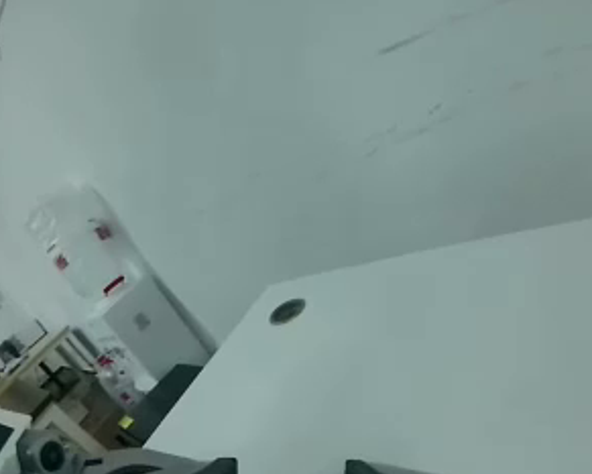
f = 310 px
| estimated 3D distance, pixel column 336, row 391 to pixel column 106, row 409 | 300 cm |
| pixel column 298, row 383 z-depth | 34 cm |
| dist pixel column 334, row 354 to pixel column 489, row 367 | 18 cm |
